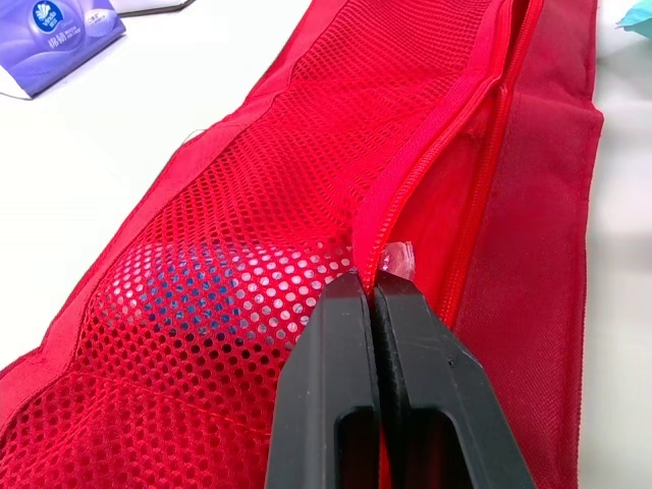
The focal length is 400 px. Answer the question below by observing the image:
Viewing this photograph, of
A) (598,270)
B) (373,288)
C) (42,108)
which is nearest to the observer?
(373,288)

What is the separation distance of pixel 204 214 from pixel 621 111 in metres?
0.19

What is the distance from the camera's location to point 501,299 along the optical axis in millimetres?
123

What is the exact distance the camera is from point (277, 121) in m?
0.17

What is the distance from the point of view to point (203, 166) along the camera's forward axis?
0.17 metres

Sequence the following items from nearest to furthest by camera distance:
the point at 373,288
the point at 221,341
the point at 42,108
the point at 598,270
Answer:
1. the point at 373,288
2. the point at 221,341
3. the point at 598,270
4. the point at 42,108

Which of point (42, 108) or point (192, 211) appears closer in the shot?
point (192, 211)

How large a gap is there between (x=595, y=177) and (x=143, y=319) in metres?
0.18

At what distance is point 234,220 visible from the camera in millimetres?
132

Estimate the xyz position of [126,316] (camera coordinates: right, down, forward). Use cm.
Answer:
(-5.9, 2.0, 11.7)

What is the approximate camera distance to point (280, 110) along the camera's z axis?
0.18 m

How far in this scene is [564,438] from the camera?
97mm

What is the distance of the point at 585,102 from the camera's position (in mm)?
180

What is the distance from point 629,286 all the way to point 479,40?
11.7cm

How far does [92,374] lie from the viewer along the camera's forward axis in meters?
0.12

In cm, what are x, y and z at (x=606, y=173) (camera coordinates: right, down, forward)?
(11.7, -3.1, 16.5)

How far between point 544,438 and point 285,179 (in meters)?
0.11

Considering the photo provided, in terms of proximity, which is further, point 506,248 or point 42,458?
point 506,248

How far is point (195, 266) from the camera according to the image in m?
0.12

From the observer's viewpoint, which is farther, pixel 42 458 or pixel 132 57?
pixel 132 57

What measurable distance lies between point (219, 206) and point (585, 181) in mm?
135

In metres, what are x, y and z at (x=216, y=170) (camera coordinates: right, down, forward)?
(-0.044, -0.030, 0.159)

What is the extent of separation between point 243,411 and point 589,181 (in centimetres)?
14.4
